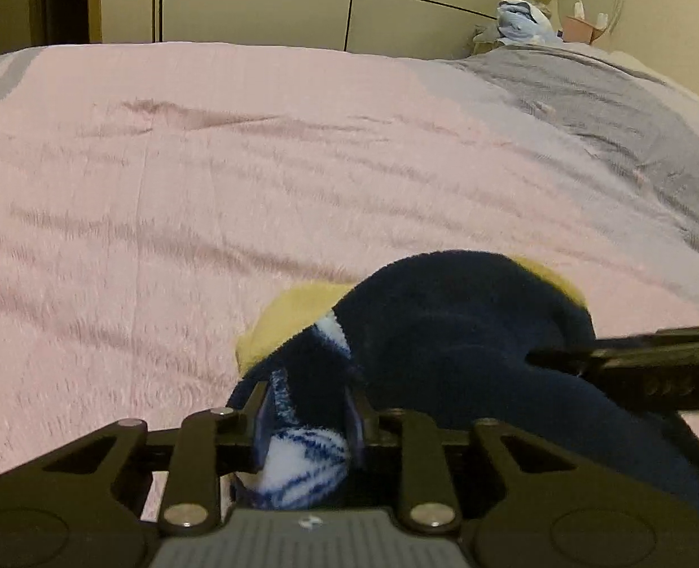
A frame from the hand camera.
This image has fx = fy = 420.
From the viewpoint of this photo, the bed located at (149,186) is 34.5 cm away.
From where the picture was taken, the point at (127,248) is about 27.9 cm away.
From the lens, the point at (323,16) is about 160.5 cm away.
